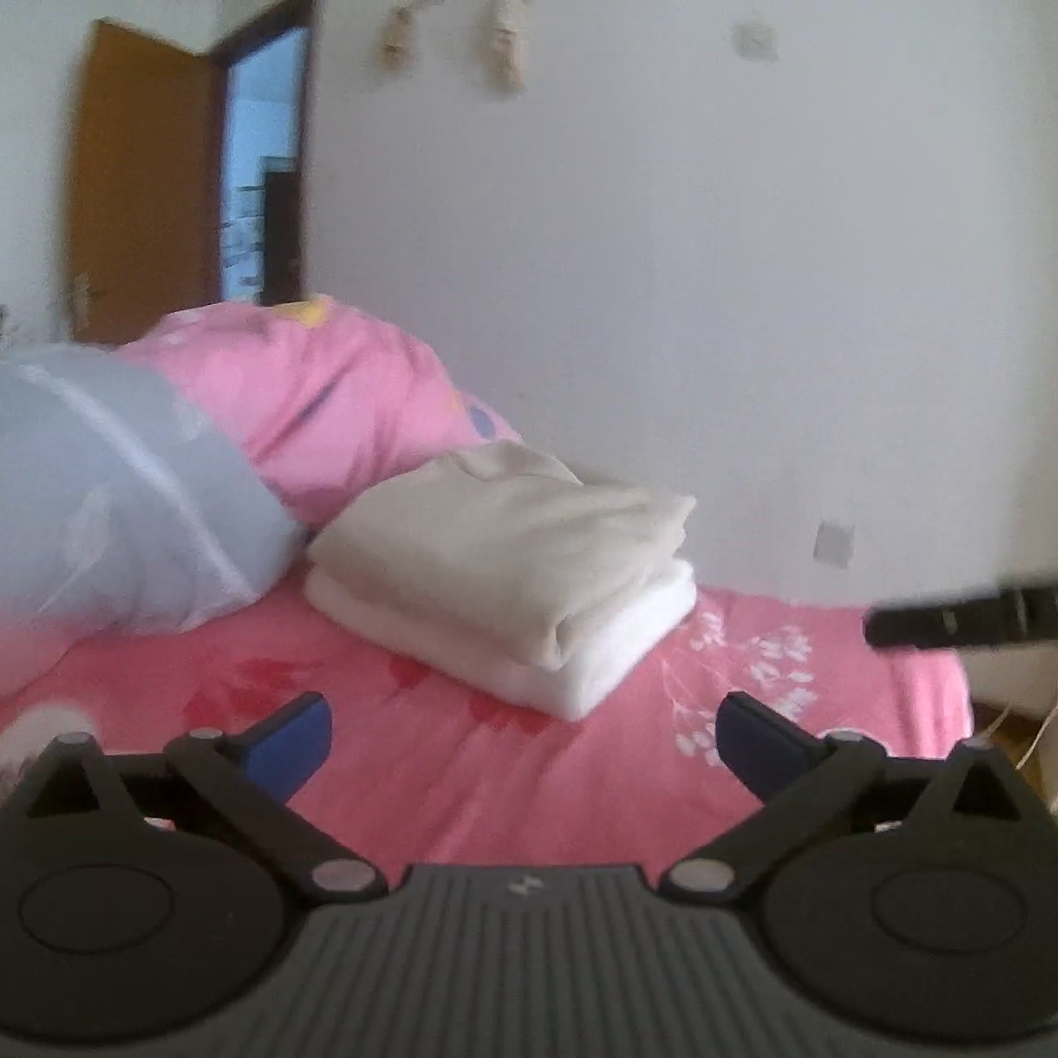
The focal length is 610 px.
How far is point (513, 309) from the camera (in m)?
1.42
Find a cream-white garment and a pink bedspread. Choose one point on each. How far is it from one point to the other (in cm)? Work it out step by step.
Cream-white garment: pixel (488, 541), depth ≈ 43.1 cm
Pink bedspread: pixel (443, 773), depth ≈ 36.5 cm
Offset in the image plane ≈ 15.0 cm
Depth offset = 43.1 - 36.5 = 6.6 cm
Total distance = √(offset in the image plane² + depth offset²) = √(15.0² + 6.6²) = 16.4 cm
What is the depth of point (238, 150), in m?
2.23
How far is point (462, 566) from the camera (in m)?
0.41
